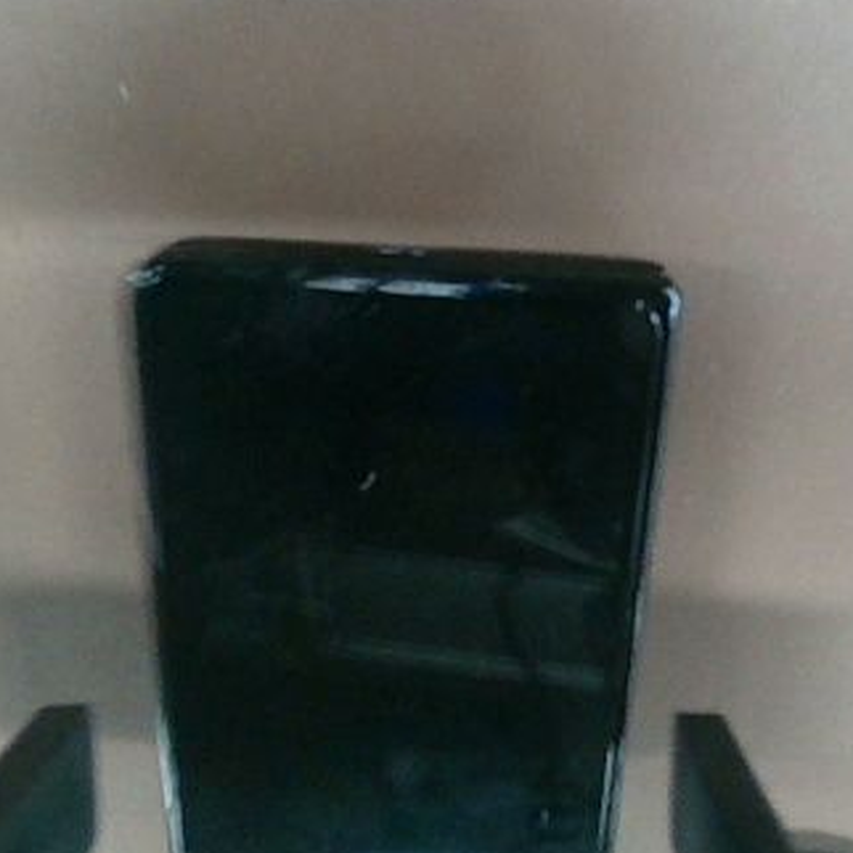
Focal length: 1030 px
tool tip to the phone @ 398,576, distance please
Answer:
About 40 millimeters straight-line.
